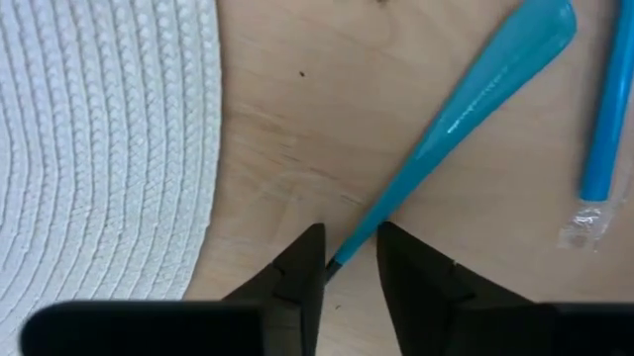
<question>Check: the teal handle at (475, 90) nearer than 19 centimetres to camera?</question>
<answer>yes</answer>
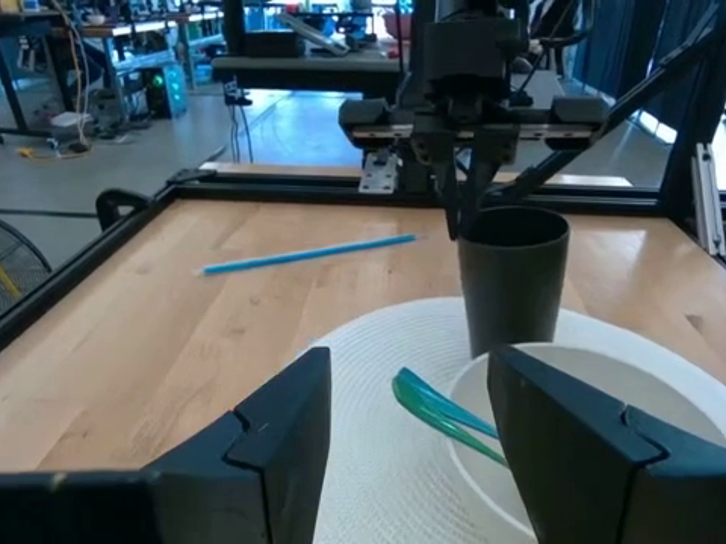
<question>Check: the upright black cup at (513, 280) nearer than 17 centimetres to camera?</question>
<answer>no</answer>
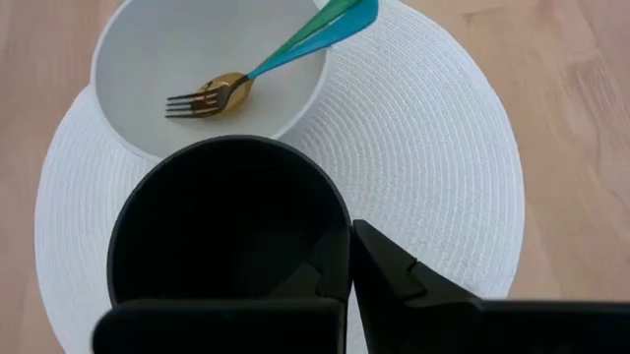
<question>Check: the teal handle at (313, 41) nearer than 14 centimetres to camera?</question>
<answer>no</answer>
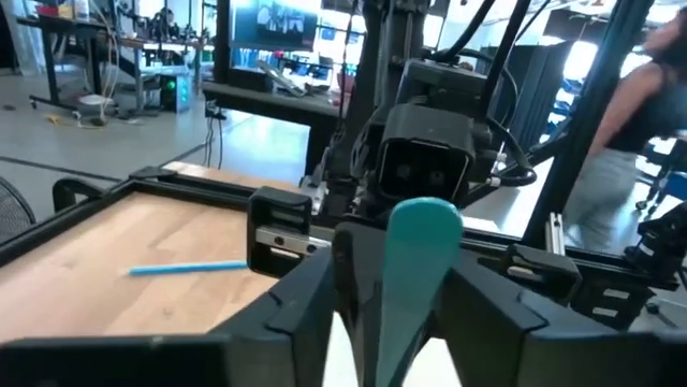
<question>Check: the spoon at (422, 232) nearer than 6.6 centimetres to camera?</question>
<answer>no</answer>
